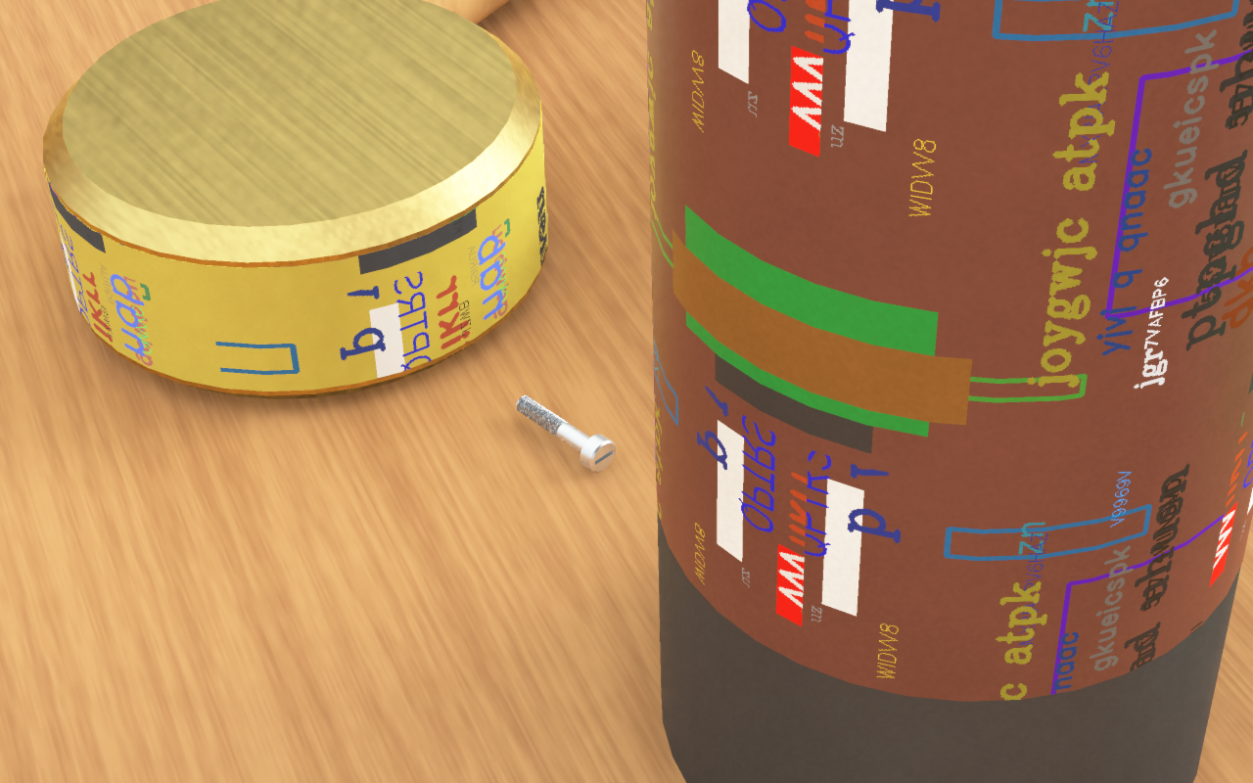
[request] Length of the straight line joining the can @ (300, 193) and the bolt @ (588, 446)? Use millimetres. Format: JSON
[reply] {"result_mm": 62}
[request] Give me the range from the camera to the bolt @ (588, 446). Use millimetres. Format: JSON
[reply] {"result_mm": 345}
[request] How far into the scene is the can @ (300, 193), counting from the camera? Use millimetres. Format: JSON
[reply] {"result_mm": 349}
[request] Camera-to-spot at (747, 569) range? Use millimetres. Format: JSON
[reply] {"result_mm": 257}
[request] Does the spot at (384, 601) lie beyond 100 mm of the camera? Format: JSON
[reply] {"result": true}
